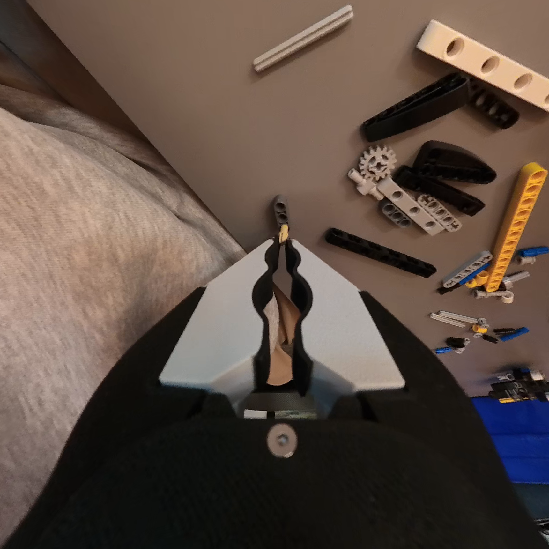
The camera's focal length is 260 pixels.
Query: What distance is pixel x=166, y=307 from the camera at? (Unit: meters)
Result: Approximately 0.137 m.
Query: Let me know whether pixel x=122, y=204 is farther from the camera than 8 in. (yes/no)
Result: No.
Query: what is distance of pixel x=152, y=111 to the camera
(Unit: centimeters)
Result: Looks like 12.0 cm.
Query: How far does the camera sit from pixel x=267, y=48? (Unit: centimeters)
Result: It's roughly 9.8 cm from the lens.
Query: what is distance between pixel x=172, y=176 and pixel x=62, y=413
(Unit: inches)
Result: Just about 5.2 in.
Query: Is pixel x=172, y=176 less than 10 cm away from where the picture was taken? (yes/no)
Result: No.
